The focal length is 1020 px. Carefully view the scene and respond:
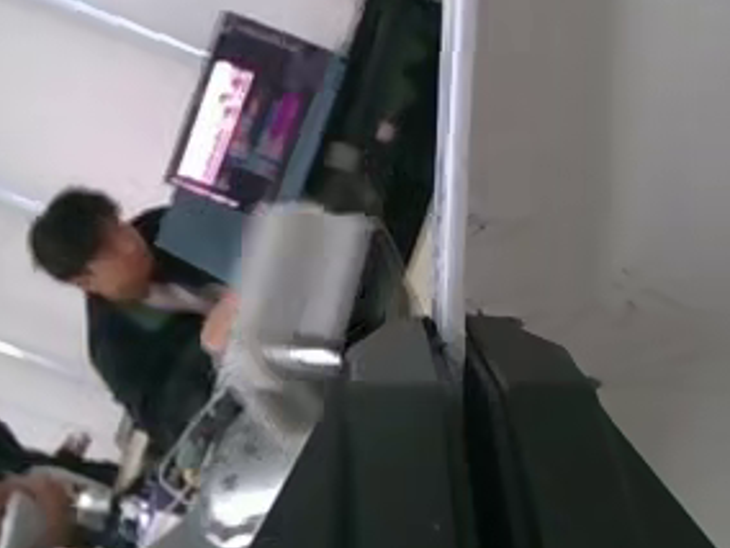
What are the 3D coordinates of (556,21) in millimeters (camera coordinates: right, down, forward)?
(21, -28, 114)

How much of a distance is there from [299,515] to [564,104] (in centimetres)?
6.4

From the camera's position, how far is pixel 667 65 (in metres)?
0.12

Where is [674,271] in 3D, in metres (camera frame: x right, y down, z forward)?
(0.036, 0.000, 0.119)

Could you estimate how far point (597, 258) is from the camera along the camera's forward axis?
0.12 m

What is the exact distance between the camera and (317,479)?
73 mm

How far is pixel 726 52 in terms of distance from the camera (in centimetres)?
11.9

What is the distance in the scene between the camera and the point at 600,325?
117 mm

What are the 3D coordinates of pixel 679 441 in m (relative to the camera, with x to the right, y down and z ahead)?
(0.036, 0.019, 0.118)

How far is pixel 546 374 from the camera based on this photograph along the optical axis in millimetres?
81

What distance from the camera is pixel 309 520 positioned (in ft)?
0.23

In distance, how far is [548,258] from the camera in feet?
0.38

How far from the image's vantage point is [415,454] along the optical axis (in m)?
0.07
